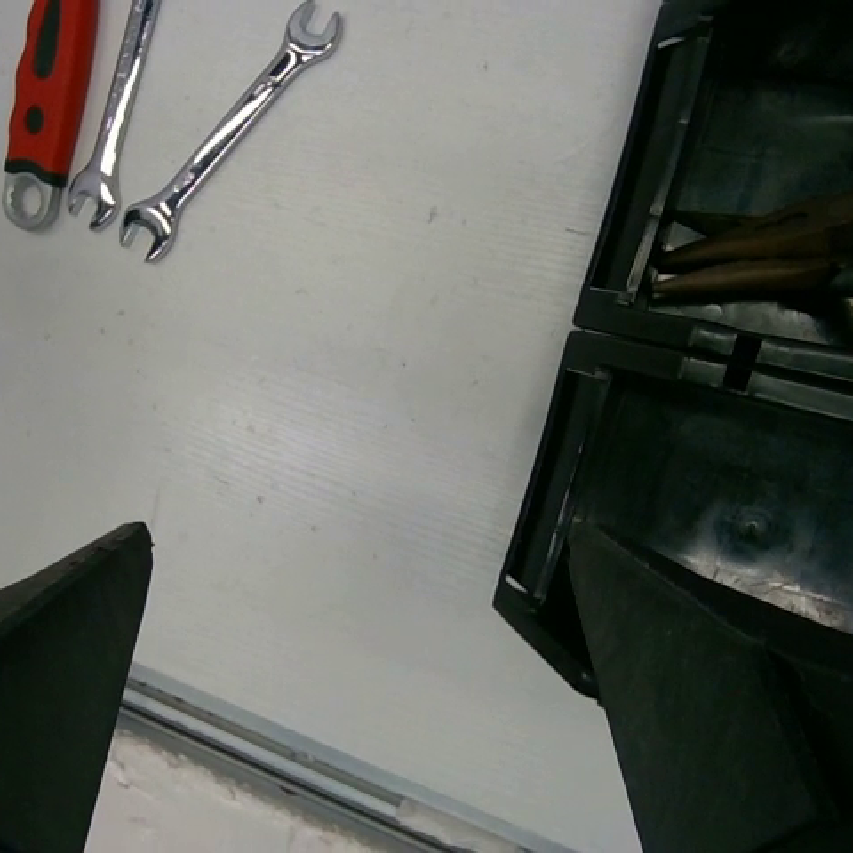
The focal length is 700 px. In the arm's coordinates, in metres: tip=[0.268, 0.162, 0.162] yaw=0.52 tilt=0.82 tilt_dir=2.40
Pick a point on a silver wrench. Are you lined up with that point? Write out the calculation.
Silver wrench: at (304, 48)
Spot straight below the gripper: (480, 454)
Error right in the image ≈ -0.079 m
Error up in the image ≈ 0.186 m
Image right, in the arm's axes = (cos(yaw), sin(yaw)) = (cos(0.52), sin(0.52)) = (0.868, 0.497)
Image up, in the arm's axes = (-sin(yaw), cos(yaw)) = (-0.497, 0.868)
Move = error right · image right + error up · image up = -0.079 · (0.868, 0.497) + 0.186 · (-0.497, 0.868) = (-0.161, 0.122) m
Target = tip + move = (0.268, 0.162) + (-0.161, 0.122) = (0.107, 0.284) m
Distance to move = √((-0.161)² + 0.122²) = 0.202 m
Lined up (within 0.02 m)? 0.202 ≥ 0.02, so no
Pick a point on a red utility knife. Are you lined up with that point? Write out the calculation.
Red utility knife: at (55, 66)
Spot straight below the gripper: (480, 454)
Error right in the image ≈ -0.206 m
Error up in the image ≈ 0.191 m
Image right, in the arm's axes = (cos(yaw), sin(yaw)) = (cos(0.52), sin(0.52)) = (0.868, 0.497)
Image up, in the arm's axes = (-sin(yaw), cos(yaw)) = (-0.497, 0.868)
Move = error right · image right + error up · image up = -0.206 · (0.868, 0.497) + 0.191 · (-0.497, 0.868) = (-0.274, 0.063) m
Target = tip + move = (0.268, 0.162) + (-0.274, 0.063) = (-0.006, 0.225) m
Distance to move = √((-0.274)² + 0.063²) = 0.281 m
Lined up (within 0.02 m)? 0.281 ≥ 0.02, so no
